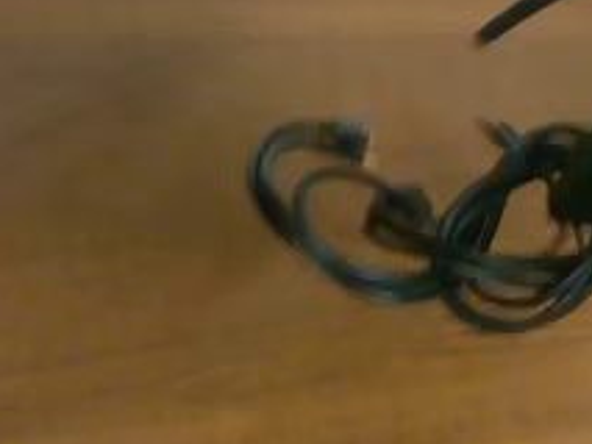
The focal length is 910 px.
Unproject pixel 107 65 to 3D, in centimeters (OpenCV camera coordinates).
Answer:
(-11.8, -10.4, 63.9)

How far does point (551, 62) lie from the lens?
704 millimetres

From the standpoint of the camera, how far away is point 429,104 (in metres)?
0.66

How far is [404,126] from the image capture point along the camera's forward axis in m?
0.65

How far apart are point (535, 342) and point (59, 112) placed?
0.33m

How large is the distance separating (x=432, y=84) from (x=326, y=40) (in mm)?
84

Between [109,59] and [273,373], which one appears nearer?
[273,373]

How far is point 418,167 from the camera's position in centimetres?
62.7

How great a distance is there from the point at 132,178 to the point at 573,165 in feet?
1.00

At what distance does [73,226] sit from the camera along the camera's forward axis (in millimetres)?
570

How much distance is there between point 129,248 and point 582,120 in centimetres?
34.3

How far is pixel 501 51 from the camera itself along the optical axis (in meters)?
0.70

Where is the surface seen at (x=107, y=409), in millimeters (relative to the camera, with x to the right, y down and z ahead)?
(-94, 98, 512)

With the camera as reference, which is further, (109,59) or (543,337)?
(109,59)

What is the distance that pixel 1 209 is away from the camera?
22.47 inches

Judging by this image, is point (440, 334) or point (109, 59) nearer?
point (440, 334)

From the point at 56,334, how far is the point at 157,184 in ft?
0.36

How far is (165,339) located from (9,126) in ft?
0.56

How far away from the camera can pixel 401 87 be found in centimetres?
66.6

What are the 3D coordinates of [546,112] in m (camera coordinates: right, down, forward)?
(0.191, -0.085, 0.672)

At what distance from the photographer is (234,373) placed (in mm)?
530
